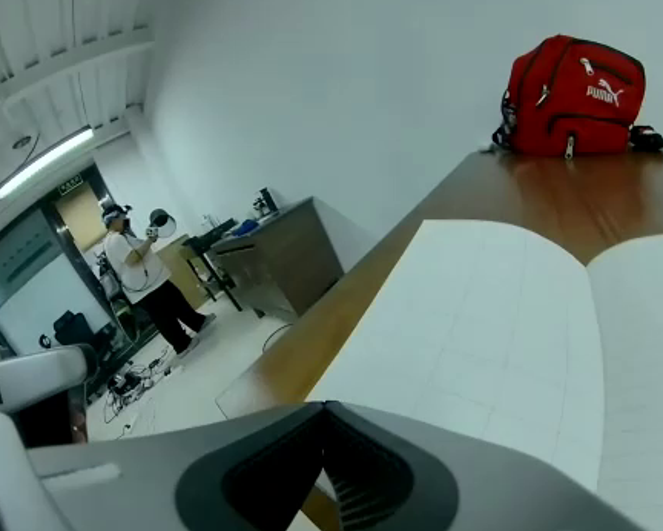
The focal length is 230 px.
Input: If you stretched a string from pixel (192, 181) straight to pixel (361, 227), how long would it be, in feet? Reply in plain English.
Output: roughly 7.1 ft
Input: Estimate the camera's range to pixel (319, 85). Answer in feet. Reply in plain English.
Output: 3.1 ft, roughly.
Input: How far away from the viewer does pixel (298, 197) sit, in feet? Reply in plain English.
Output: 4.8 ft or so.
Input: In the actual world, pixel (522, 310) is how far from pixel (319, 85), in feet? Reply in plain English.
Output: roughly 3.9 ft
Input: Which one is farther, camera-wise: pixel (393, 217) or pixel (361, 227)? Reply in plain English.
Output: Pixel (361, 227), it's more distant.
Input: Quick one: pixel (366, 221) or pixel (522, 310), which is farther out from the camera? Reply in plain English.
Output: That's pixel (366, 221).
Input: what is distance of pixel (192, 181) to the camera
Answer in feet. Reply in plain English.
Output: Close to 7.8 ft.
